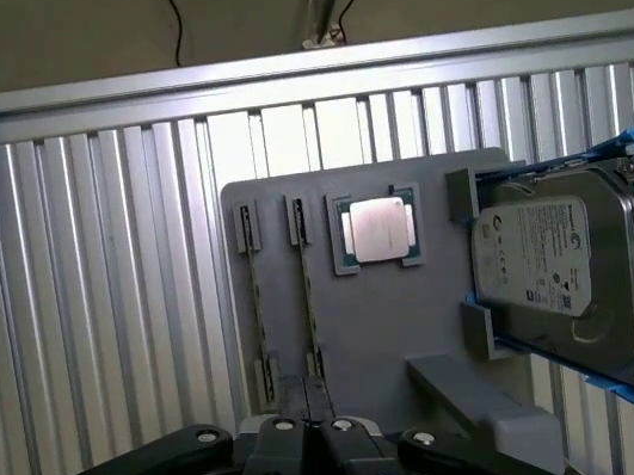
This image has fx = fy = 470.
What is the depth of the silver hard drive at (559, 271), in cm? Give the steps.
Actual size ~ 9.8 cm
Opposite edges: (554, 170), (564, 358)
Size in the image = sqrt((564 - 554)**2 + (358 - 170)**2) = 188 px
Depth = focal length * actual size / size in the image = 470 * 9.8 / 188 = 24.5 cm
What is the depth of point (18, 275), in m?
0.348
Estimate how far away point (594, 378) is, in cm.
22.2
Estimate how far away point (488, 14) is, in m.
1.159
